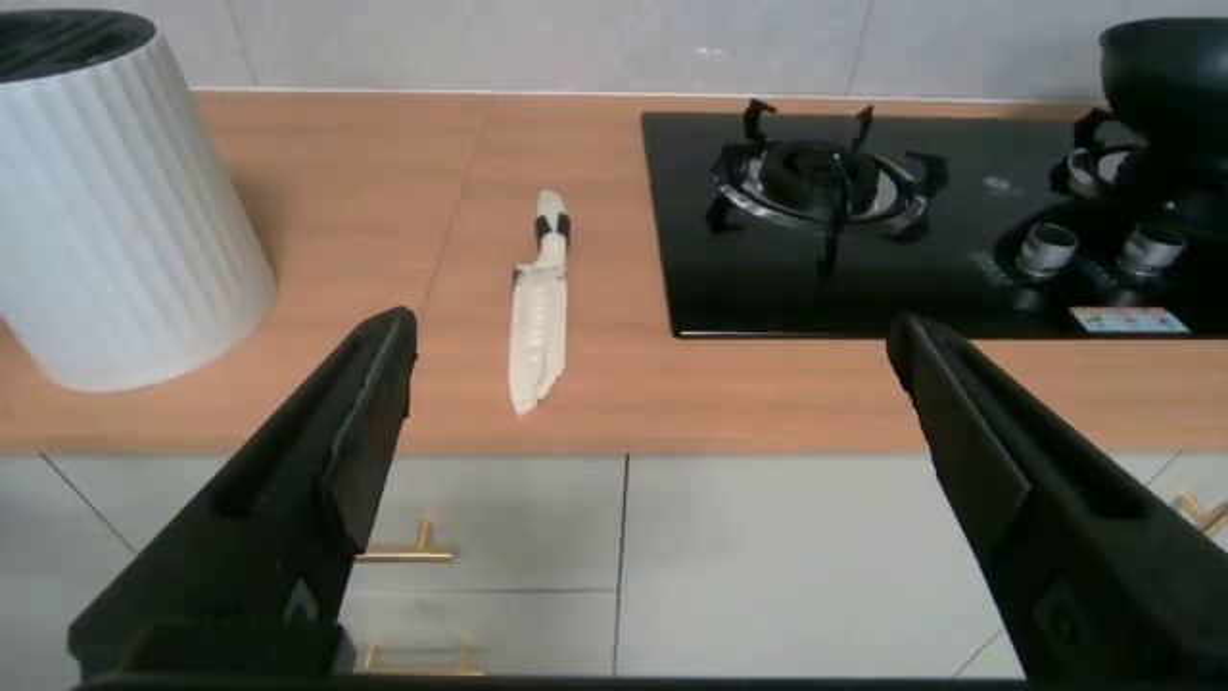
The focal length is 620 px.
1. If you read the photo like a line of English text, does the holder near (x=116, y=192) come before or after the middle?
before
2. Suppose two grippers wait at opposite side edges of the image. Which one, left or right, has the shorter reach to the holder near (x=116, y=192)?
left
